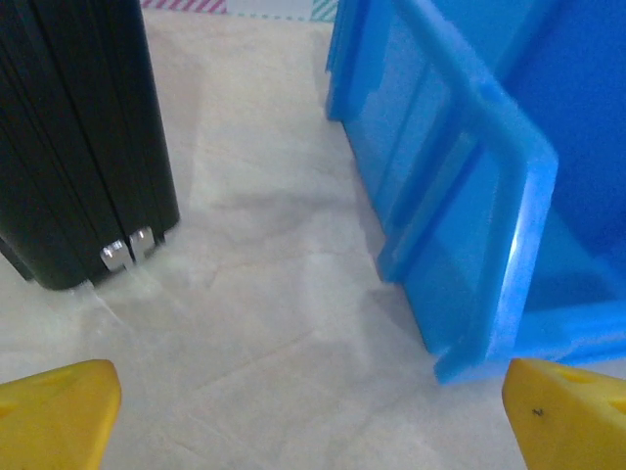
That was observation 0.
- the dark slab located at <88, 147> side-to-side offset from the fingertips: 70 millimeters left
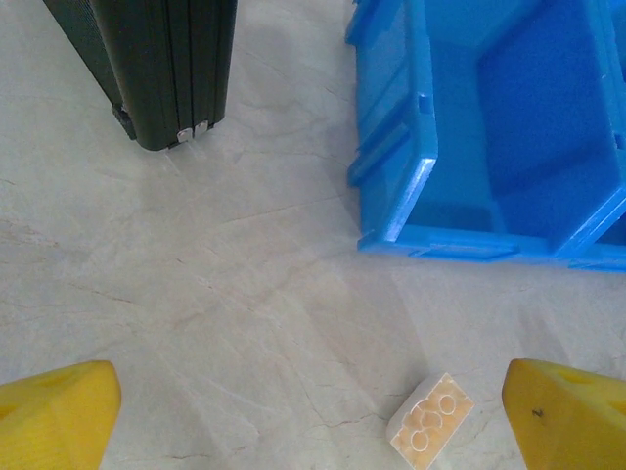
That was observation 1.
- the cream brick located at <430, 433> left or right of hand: Right
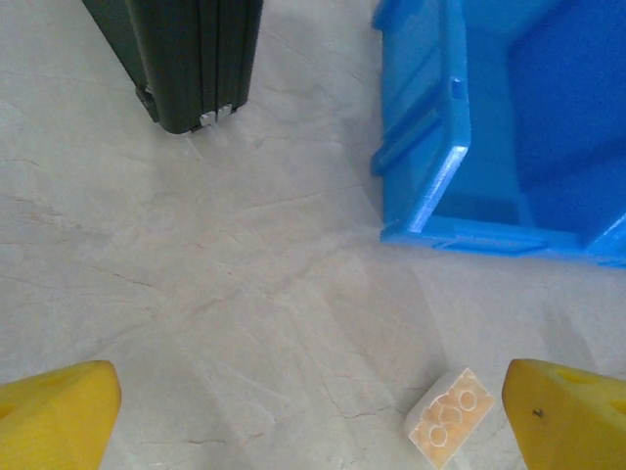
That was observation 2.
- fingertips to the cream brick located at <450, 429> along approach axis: 105 millimeters
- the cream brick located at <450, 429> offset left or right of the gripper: 96 millimeters right
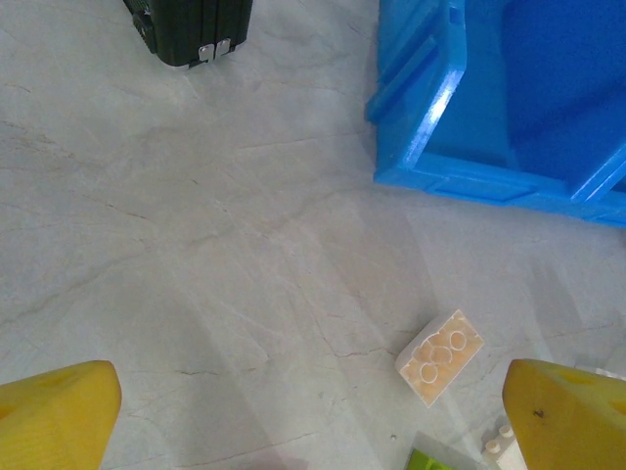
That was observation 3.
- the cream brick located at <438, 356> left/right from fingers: 90 millimeters right
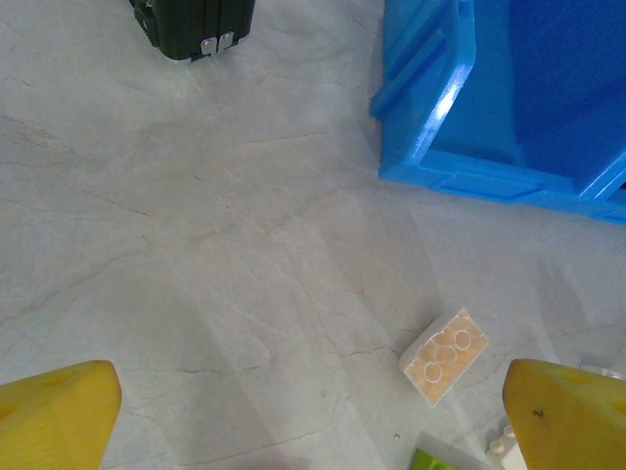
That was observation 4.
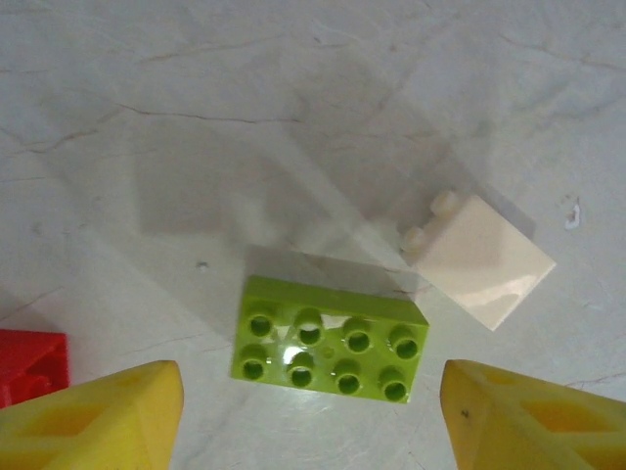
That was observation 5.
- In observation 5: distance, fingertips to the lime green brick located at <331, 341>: 37 millimeters
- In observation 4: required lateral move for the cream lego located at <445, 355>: Right
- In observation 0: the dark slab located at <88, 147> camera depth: 120 millimeters
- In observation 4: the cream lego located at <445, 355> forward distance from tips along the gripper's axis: 129 millimeters
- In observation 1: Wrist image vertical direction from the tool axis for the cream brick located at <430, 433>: Down
